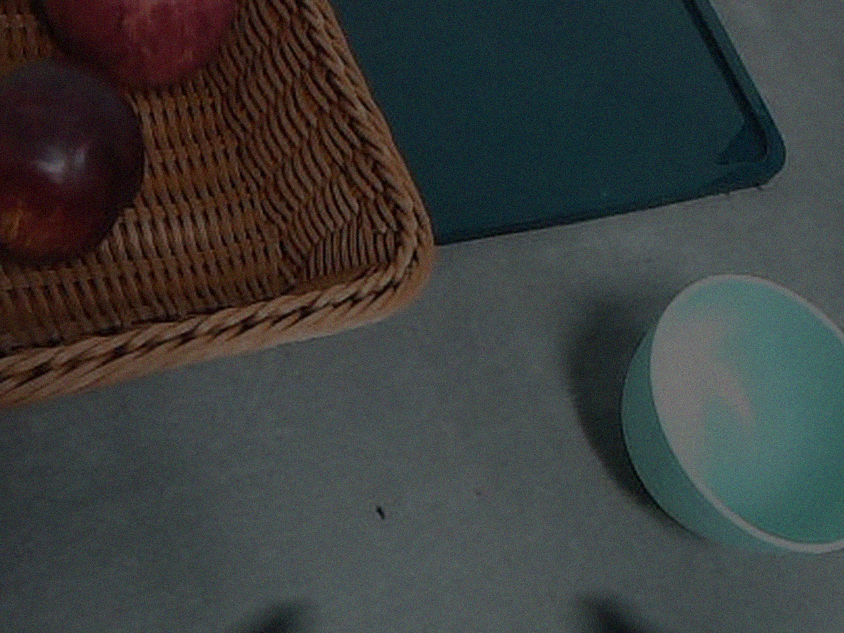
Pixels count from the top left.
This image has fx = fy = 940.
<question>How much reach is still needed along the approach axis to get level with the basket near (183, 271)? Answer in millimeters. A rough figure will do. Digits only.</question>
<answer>247</answer>
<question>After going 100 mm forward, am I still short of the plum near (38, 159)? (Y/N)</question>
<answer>Y</answer>
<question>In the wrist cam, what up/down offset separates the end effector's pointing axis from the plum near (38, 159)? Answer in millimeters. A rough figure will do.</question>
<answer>up 37</answer>
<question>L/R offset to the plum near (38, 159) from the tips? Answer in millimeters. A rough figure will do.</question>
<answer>left 127</answer>
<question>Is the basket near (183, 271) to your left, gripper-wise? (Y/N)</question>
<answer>Y</answer>
